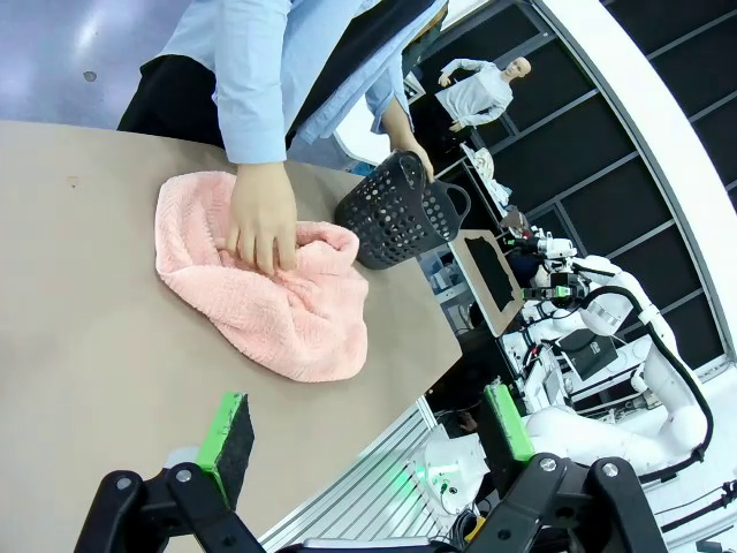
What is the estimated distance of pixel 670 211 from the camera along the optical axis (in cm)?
389.1

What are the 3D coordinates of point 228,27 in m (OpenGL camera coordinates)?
(-0.179, 0.331, -0.448)

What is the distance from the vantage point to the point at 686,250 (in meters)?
3.860

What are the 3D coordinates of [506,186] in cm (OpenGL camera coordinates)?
(173.1, 121.5, -491.9)

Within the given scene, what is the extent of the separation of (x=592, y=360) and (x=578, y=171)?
8.680 ft

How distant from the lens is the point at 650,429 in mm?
3621

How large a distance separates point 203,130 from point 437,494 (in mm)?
961

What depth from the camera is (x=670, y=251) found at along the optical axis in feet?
13.035

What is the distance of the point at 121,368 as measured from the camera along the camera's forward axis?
0.393m

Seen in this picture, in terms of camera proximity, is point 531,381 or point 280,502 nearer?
point 280,502

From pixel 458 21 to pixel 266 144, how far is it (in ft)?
17.772

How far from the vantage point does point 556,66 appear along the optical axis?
4.312 meters

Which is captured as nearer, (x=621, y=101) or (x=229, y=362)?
(x=229, y=362)

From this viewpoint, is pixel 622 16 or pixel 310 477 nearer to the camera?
pixel 310 477

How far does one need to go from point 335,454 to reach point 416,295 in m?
0.579

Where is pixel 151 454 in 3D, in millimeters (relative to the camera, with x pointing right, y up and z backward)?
(-227, -180, -373)

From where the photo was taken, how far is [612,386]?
4.393 metres

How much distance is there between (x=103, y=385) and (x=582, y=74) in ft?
17.934

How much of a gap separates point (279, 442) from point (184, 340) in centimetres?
18.5

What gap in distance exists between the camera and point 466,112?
304.6cm

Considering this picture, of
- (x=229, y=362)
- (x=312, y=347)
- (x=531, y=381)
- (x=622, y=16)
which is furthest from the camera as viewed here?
(x=622, y=16)

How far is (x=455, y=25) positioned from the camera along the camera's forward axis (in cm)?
474.7

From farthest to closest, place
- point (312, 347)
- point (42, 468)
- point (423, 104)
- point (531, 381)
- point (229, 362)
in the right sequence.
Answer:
1. point (423, 104)
2. point (531, 381)
3. point (312, 347)
4. point (229, 362)
5. point (42, 468)
